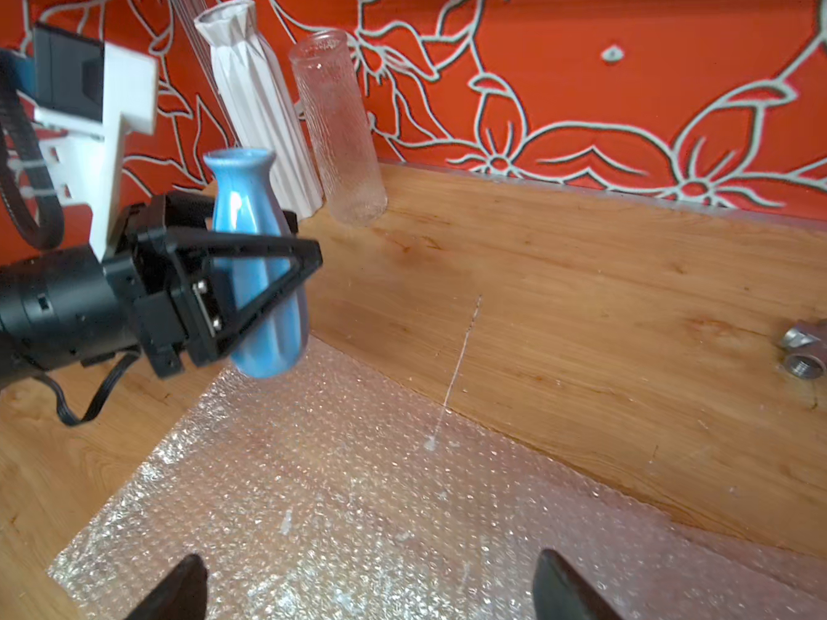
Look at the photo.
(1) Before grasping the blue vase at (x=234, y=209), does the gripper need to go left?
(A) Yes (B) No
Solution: (A) Yes
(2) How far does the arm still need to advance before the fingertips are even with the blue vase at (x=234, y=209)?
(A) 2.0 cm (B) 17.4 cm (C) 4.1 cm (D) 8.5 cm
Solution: (B) 17.4 cm
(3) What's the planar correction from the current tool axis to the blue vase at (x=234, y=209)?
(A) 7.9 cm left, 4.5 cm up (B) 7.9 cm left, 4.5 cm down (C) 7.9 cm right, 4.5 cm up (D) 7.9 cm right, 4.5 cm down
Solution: (A) 7.9 cm left, 4.5 cm up
